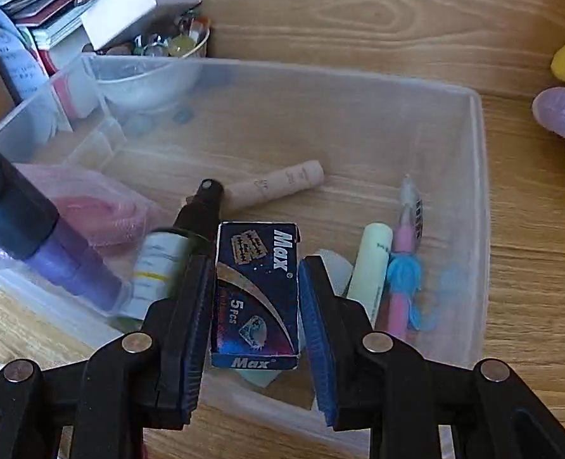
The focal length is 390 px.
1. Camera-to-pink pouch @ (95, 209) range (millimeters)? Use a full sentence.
The camera is separated from the pink pouch @ (95, 209) by 170 mm.
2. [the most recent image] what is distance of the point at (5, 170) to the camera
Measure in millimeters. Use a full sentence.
In camera coordinates, the point at (5, 170) has a depth of 102 mm.
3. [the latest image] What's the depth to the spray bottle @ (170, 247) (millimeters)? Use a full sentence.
The image puts the spray bottle @ (170, 247) at a depth of 163 mm.
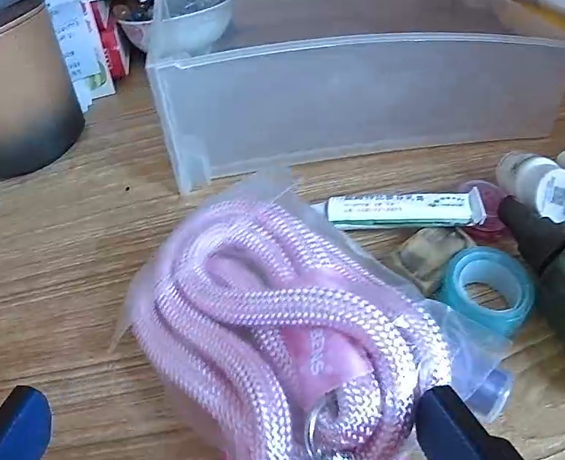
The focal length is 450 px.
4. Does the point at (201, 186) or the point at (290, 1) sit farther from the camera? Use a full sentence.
Depth comparison of the point at (201, 186) and the point at (290, 1): the farther is the point at (290, 1).
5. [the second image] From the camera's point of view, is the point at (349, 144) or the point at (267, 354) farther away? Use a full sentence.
From the camera's viewpoint, the farther of the point at (267, 354) and the point at (349, 144) is the point at (349, 144).
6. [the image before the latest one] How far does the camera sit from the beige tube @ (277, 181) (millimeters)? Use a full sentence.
From where the picture was taken, the beige tube @ (277, 181) is about 225 mm away.
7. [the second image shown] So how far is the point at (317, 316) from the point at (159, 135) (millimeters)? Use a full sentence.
The estimated distance from the point at (159, 135) to the point at (317, 316) is 213 mm.
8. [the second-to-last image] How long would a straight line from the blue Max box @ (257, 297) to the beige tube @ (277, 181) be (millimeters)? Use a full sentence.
The actual distance between the blue Max box @ (257, 297) and the beige tube @ (277, 181) is close to 119 mm.
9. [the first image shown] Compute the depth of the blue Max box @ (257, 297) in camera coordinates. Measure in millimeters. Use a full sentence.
Seen from the camera, the blue Max box @ (257, 297) lies at a depth of 116 mm.
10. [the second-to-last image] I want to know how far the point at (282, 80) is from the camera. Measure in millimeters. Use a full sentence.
The point at (282, 80) sits 197 mm from the camera.
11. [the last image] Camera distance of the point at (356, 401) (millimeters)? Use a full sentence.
From the look of it, the point at (356, 401) is 105 mm from the camera.
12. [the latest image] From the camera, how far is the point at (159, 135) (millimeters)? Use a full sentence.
The distance between the lens and the point at (159, 135) is 287 mm.
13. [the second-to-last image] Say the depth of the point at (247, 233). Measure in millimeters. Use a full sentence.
The camera sees the point at (247, 233) at a depth of 127 mm.
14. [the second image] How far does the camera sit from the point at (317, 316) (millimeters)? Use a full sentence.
Seen from the camera, the point at (317, 316) lies at a depth of 114 mm.
